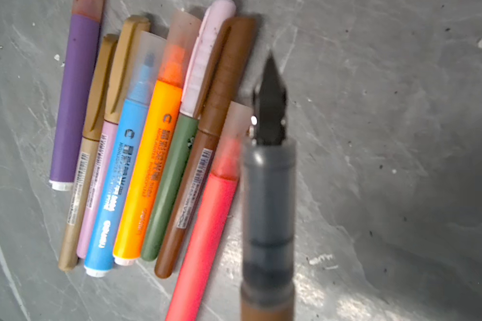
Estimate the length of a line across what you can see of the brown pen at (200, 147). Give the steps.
Real size ≈ 13.6 cm
Edges: (159, 277), (242, 17)
Size in the image = √((242 - 159)² + (277 - 17)²) = 273 px
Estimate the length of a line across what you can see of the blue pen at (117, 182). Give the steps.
Real size ≈ 13.3 cm
Edges: (95, 276), (154, 35)
Size in the image = √((154 - 95)² + (276 - 35)²) = 248 px
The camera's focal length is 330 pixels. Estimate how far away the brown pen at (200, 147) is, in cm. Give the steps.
Distance = focal length · real size / size in the image = 330 · 13.6 / 273 = 16.4 cm
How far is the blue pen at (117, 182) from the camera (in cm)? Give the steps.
Distance = focal length · real size / size in the image = 330 · 13.3 / 248 = 17.7 cm
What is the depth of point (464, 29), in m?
0.140
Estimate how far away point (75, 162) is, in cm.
19.8
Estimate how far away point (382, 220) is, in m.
0.151
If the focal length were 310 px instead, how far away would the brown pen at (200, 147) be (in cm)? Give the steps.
Distance = focal length · real size / size in the image = 310 · 13.6 / 273 = 15.4 cm
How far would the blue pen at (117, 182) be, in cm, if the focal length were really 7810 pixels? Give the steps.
Distance = focal length · real size / size in the image = 7810 · 13.3 / 248 = 418.8 cm
